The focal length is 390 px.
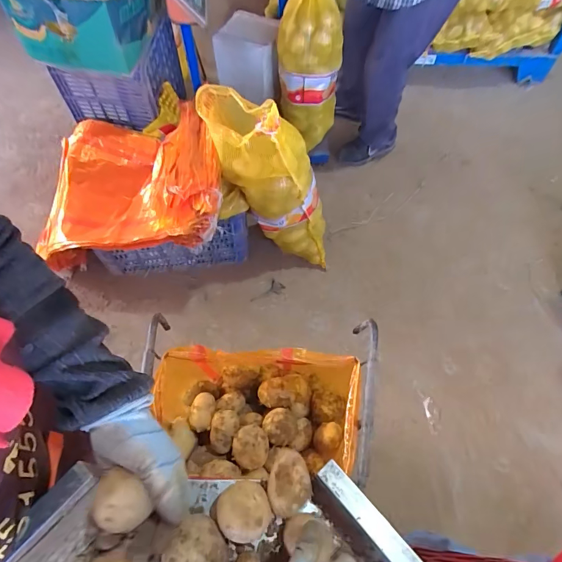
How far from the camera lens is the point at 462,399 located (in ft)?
3.951

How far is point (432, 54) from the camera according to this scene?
1859 millimetres

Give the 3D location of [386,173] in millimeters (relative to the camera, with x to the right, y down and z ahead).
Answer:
(455, -452, 1686)

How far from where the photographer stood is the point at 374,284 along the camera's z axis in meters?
1.406

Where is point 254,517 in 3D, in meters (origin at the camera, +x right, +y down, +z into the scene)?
(-0.028, 0.252, 0.391)

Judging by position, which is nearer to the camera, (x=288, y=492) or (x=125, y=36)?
(x=288, y=492)

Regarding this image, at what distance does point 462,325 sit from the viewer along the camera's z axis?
4.272ft

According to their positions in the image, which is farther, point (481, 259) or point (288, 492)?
point (481, 259)

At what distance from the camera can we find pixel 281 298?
1432 mm

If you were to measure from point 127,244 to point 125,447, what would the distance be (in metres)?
0.843

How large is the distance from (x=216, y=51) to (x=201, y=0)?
0.233 meters

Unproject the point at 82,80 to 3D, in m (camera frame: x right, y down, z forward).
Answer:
(-0.618, -0.617, 1.293)

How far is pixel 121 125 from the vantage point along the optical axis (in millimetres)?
1393

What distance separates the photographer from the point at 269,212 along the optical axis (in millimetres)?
1148

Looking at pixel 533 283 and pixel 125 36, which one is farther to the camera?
pixel 533 283

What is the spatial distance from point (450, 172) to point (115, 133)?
1.374 meters

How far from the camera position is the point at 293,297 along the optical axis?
143.0 centimetres

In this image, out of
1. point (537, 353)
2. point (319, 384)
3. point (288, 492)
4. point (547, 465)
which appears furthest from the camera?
point (537, 353)

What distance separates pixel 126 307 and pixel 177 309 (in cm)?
16.9

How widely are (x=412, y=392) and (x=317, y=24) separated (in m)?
1.222

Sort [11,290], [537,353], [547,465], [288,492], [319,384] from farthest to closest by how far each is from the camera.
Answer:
[537,353] → [547,465] → [319,384] → [288,492] → [11,290]

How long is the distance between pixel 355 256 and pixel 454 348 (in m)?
0.498

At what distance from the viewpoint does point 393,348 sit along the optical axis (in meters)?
1.242
